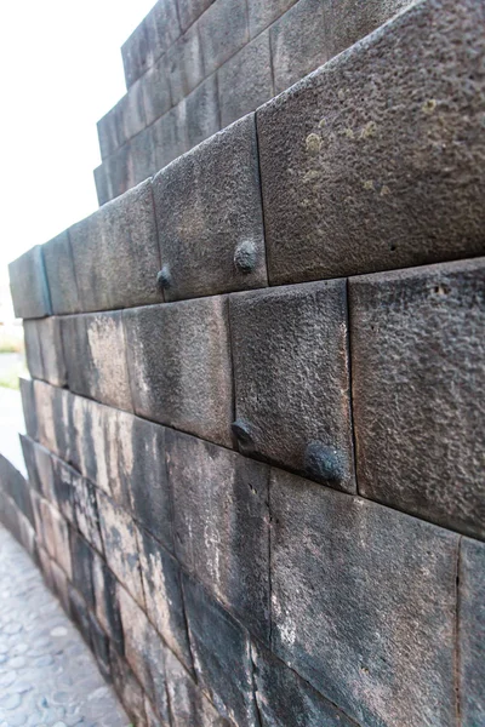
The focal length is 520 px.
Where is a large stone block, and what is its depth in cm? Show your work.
Location: (294, 379)
Edges: (281, 290), (311, 476)
Size in the image = √((311 − 281)² + (476 − 290)²) = 188 px
Physical size ≈ 32.5 cm
Depth = focal length × physical size ÷ size in the image = 520 × 32.5 ÷ 188 = 89.9 cm
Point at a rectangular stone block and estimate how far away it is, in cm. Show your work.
Location: (223, 524)
Edges: (194, 439), (260, 637)
Size in the image = √((260 − 194)² + (637 − 439)²) = 209 px
Physical size ≈ 46.8 cm
Depth = focal length × physical size ÷ size in the image = 520 × 46.8 ÷ 209 = 116.4 cm
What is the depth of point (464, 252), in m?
0.662
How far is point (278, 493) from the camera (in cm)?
99.0
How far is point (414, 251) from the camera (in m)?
0.711
